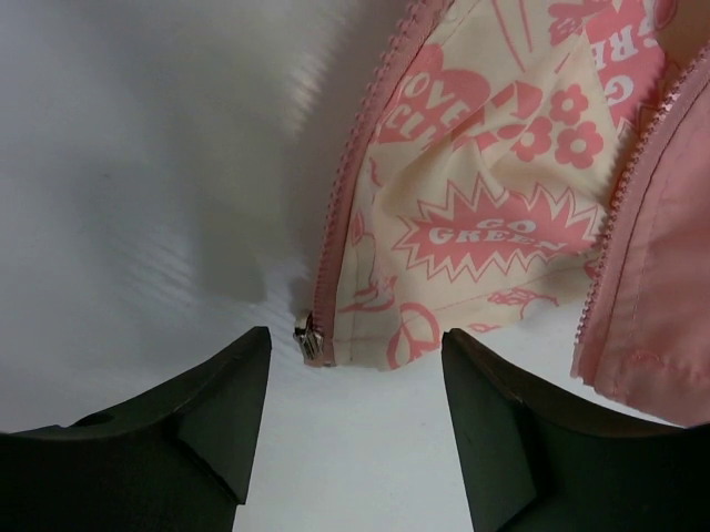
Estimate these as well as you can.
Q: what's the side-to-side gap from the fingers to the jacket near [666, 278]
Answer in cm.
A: 10.7 centimetres to the right
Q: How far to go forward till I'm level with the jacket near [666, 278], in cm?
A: 1.3 centimetres
